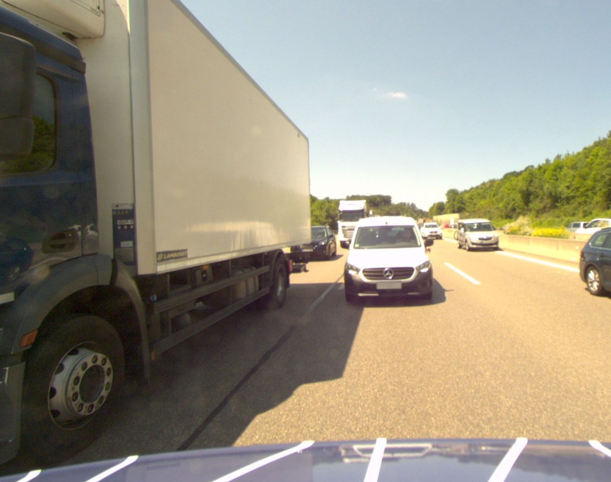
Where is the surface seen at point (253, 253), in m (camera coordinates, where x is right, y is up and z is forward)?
(-0.73, -0.18, 6.71)

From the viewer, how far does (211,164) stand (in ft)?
17.4

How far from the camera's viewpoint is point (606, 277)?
6.81m

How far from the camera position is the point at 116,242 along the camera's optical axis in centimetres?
390

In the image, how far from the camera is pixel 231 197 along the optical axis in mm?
5855

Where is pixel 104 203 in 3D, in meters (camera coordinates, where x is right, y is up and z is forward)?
(-1.66, 0.33, 3.95)

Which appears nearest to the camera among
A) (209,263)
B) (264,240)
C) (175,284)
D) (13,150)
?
(13,150)

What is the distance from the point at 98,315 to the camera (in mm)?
3899

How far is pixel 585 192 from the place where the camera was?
6609 centimetres

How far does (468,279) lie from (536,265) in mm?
4603

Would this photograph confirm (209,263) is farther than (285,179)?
No

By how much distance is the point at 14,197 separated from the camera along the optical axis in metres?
2.88

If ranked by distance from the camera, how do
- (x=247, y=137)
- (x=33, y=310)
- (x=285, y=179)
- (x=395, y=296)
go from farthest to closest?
(x=285, y=179) → (x=395, y=296) → (x=247, y=137) → (x=33, y=310)

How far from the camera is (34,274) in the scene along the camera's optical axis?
10.0 feet

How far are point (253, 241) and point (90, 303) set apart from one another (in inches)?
136

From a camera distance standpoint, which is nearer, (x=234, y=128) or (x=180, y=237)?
(x=180, y=237)

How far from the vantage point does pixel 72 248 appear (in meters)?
3.37

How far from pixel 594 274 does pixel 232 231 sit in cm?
693

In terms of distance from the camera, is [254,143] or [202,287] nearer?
[202,287]

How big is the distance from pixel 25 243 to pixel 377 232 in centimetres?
711

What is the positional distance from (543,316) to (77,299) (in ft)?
22.1

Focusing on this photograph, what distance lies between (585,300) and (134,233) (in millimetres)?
8138

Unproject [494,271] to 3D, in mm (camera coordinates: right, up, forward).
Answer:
(6404, -1045, 13082)
